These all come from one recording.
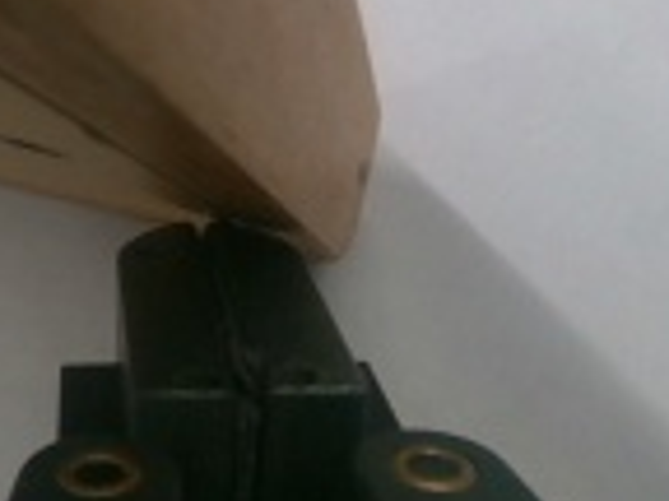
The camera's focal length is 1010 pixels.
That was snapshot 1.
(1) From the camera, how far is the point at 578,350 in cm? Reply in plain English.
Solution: 13.3 centimetres from the camera.
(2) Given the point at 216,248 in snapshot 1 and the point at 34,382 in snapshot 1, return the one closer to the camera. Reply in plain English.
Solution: The point at 216,248 in snapshot 1 is closest.
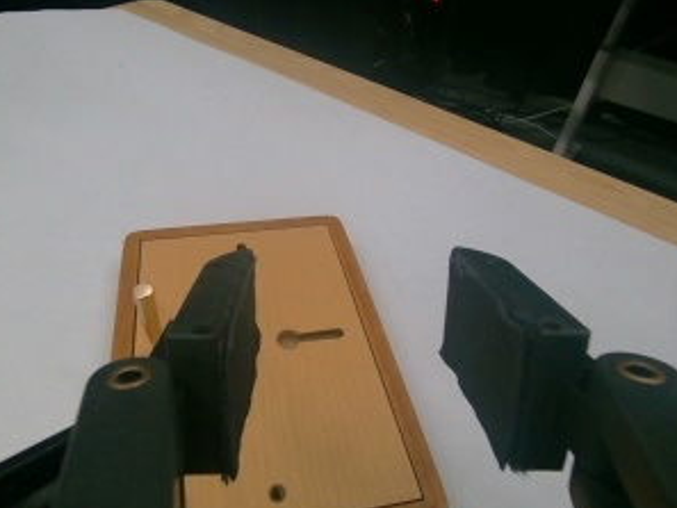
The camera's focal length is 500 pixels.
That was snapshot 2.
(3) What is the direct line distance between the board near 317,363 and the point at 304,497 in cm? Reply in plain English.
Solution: My estimate is 5.6 centimetres.
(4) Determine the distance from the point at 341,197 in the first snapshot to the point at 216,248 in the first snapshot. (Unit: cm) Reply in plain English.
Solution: It's about 2.6 centimetres.
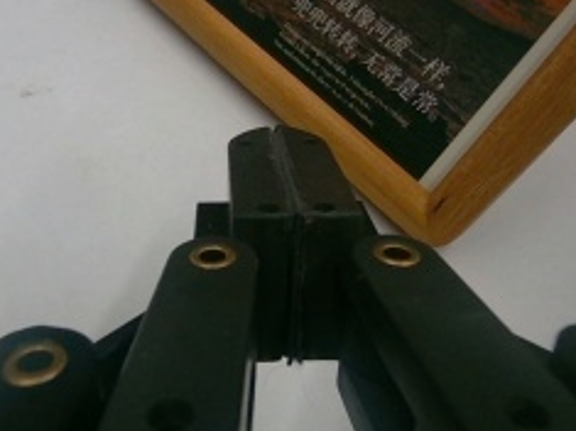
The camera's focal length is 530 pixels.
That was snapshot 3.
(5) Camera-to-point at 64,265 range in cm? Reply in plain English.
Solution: It's 15.1 centimetres away.
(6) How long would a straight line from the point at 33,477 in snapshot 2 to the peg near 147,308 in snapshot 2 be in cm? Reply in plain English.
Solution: I'd say 13.4 centimetres.
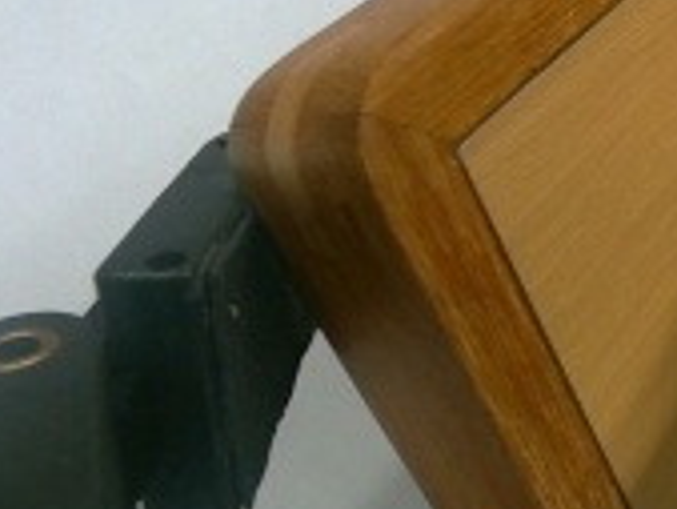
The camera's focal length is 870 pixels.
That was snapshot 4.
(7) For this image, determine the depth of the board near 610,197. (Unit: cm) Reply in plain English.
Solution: Somewhere near 7.9 centimetres.
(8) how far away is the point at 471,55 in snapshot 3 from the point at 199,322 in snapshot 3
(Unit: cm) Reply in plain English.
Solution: 12.3 centimetres
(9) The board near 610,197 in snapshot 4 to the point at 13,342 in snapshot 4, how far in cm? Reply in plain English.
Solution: It's about 5.4 centimetres.
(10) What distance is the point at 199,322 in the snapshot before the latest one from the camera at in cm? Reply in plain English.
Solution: Maybe 6.4 centimetres.
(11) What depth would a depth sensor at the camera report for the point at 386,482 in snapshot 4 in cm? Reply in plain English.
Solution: 14.7 centimetres.
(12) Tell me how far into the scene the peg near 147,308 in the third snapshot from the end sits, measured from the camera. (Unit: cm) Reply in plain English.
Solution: Depth: 18.9 centimetres.
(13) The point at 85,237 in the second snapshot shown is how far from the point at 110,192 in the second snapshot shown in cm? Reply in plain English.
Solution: I'd say 4.7 centimetres.
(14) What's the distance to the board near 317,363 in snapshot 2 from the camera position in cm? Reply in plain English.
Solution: Approximately 21.4 centimetres.
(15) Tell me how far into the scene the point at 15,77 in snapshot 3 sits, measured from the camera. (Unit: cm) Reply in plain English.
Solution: It's 18.7 centimetres away.
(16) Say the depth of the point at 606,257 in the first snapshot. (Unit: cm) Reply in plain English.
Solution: Close to 13.9 centimetres.
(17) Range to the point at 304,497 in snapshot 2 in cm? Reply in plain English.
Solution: About 17.3 centimetres.
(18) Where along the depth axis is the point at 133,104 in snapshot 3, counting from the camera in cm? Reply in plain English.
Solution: About 19.0 centimetres from the camera.
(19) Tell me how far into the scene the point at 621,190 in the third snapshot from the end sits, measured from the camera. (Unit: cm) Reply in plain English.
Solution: Roughly 40.7 centimetres.
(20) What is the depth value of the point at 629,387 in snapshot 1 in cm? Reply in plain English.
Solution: Roughly 13.1 centimetres from the viewpoint.
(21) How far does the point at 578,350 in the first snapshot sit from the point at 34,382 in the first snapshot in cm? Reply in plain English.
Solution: It comes to 6.8 centimetres.
